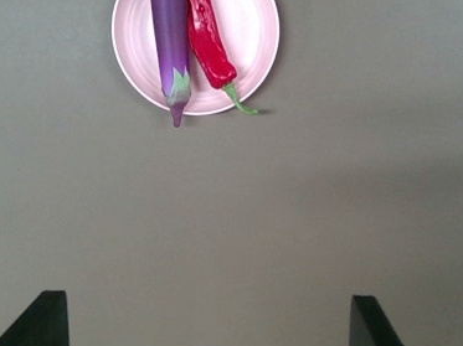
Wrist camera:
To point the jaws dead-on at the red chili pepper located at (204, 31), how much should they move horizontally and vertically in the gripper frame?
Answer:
3cm left, 15cm up
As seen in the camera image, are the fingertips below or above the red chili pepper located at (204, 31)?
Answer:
below
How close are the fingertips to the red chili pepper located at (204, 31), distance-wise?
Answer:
43cm
